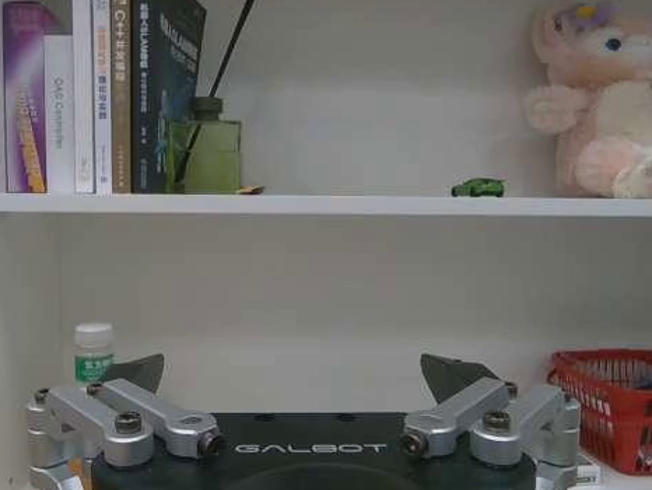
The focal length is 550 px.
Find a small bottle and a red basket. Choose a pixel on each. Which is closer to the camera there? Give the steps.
Small bottle: pixel (93, 336), depth ≈ 58.1 cm
Red basket: pixel (649, 433), depth ≈ 67.1 cm
Comparison: 58.1 < 67.1
Answer: small bottle
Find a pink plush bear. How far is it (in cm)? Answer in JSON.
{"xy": [606, 105], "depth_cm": 69.9}
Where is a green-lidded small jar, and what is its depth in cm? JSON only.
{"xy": [204, 143], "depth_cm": 66.2}
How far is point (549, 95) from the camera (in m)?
0.689
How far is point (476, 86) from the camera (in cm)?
79.5
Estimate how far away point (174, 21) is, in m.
0.652
